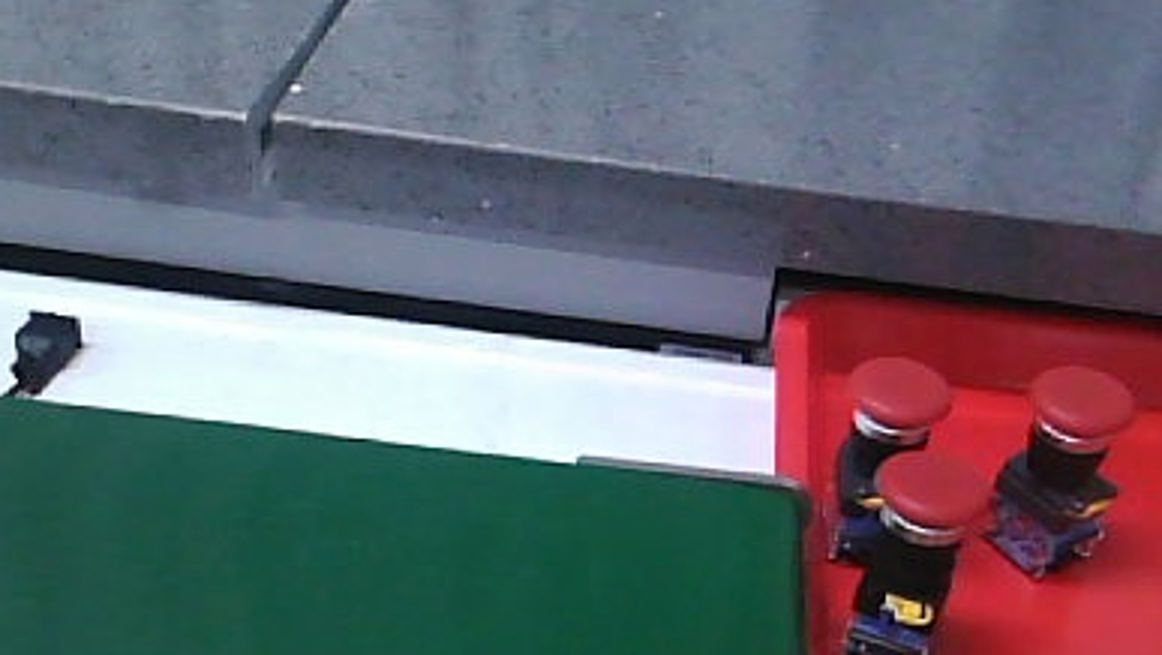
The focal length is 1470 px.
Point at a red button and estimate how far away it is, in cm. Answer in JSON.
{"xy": [899, 395], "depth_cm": 52.8}
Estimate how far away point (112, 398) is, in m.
0.616
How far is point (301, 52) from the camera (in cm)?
66.4
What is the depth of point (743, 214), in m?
0.617
